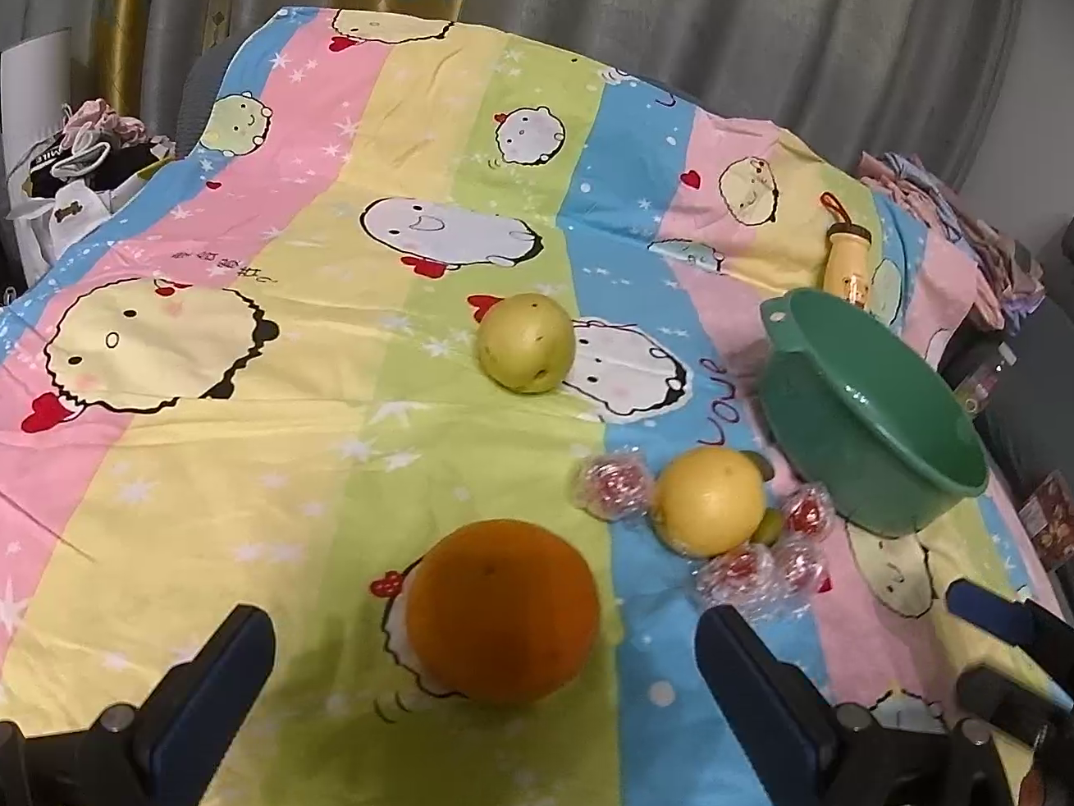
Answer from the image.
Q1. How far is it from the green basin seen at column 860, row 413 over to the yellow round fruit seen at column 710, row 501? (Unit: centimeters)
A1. Somewhere around 11.5 centimeters.

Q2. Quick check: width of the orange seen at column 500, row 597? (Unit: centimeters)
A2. Something like 6.1 centimeters.

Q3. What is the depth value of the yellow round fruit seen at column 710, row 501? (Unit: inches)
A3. 8.1 inches from the camera.

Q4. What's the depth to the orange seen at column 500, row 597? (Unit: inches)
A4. Looks like 5.7 inches.

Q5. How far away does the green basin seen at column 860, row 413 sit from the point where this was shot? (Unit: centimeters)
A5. 21.9 centimeters.

